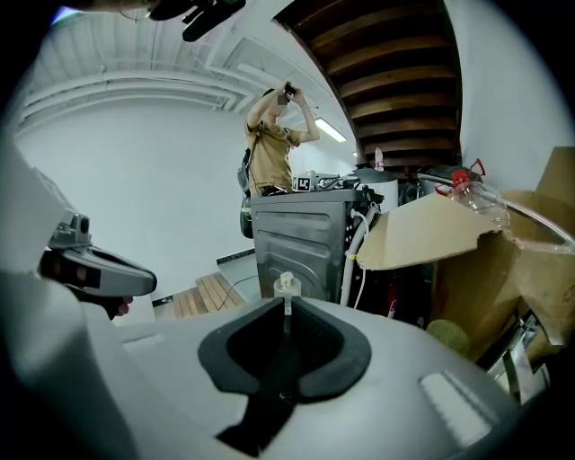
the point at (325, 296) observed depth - 0.45 m
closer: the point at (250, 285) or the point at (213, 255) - the point at (250, 285)
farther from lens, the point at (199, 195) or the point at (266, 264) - the point at (199, 195)
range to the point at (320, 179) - 0.56 m
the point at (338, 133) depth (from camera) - 2.56 m
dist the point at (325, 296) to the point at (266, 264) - 0.35 m
